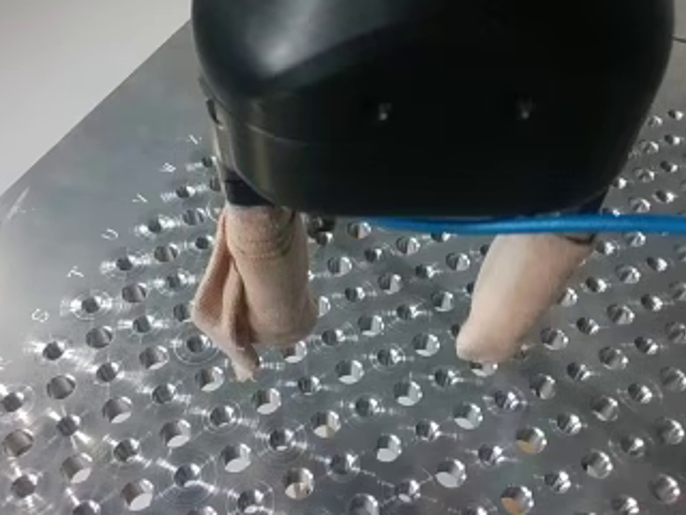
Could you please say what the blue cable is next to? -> The black rounded housing
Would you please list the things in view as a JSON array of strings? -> ["black rounded housing", "two beige fabric-covered gripper fingers", "blue cable", "metal surface with many holes"]
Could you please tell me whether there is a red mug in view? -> No, there is no red mug in view.
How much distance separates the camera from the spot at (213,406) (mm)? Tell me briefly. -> It's about 203 mm away.
